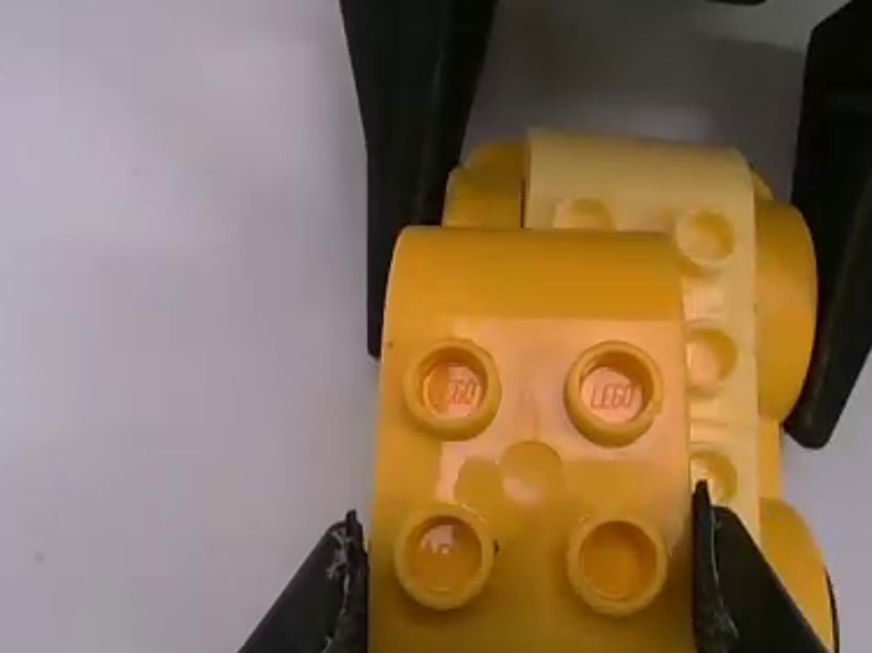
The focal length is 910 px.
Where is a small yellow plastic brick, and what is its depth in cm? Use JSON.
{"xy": [542, 526], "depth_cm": 9.0}
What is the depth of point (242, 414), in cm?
15.1
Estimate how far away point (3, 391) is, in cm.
15.0
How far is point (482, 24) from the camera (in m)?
0.16
